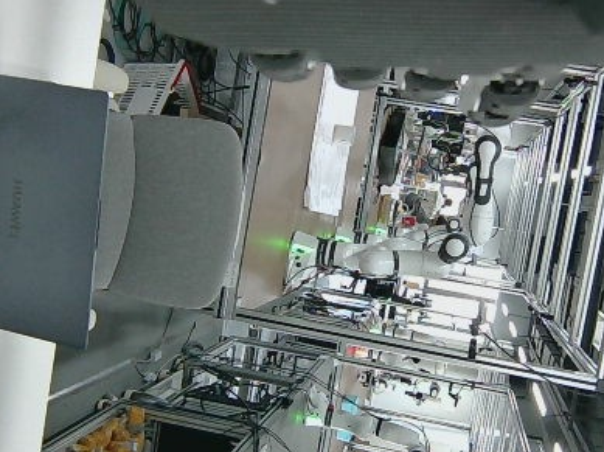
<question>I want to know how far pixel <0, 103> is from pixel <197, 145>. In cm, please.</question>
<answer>About 39.6 centimeters, straight-line.</answer>
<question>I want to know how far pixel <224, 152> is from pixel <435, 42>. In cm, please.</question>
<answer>About 115.3 centimeters, straight-line.</answer>
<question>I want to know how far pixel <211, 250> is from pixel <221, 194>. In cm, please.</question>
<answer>About 9.8 centimeters, straight-line.</answer>
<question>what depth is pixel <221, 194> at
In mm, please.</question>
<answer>It's 1251 millimeters away.</answer>
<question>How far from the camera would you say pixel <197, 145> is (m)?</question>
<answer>Depth: 1.260 meters.</answer>
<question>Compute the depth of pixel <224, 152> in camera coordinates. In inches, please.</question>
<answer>That's 49.2 inches.</answer>
